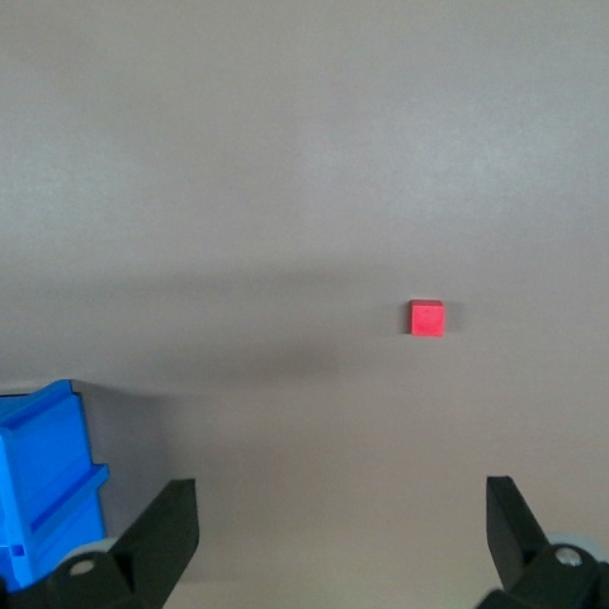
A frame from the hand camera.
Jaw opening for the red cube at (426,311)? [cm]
Around 3.7 centimeters
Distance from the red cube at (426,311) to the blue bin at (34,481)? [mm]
Around 450 millimeters
